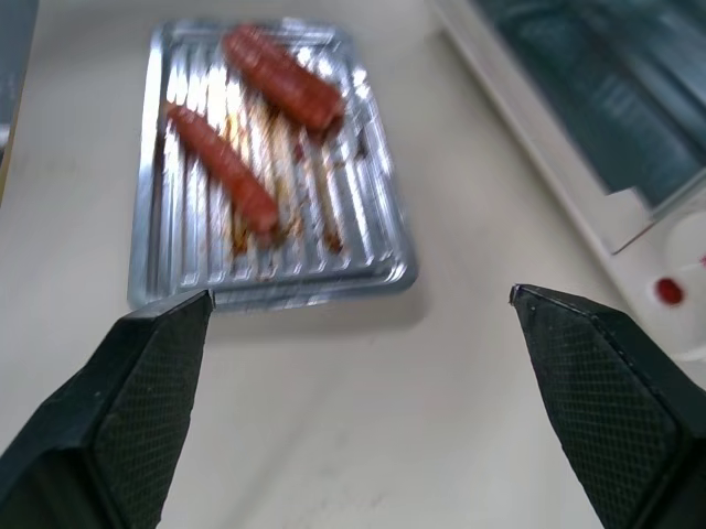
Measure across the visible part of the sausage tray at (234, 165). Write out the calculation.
Real span ≈ 14.6 cm
Opposite edges: (139, 167), (391, 162)
Span in the image = √((391 - 139)² + (167 - 162)²) = 252 px
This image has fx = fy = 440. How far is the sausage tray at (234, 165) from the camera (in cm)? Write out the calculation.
Distance = focal length × real span / span in the image = 440 × 14.6 / 252 = 25.5 cm
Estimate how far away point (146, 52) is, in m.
0.29
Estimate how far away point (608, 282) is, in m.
0.25
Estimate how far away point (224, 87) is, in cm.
28.2
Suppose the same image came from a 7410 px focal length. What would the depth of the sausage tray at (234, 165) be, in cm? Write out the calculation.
Distance = focal length × real span / span in the image = 7410 × 14.6 / 252 = 429.3 cm
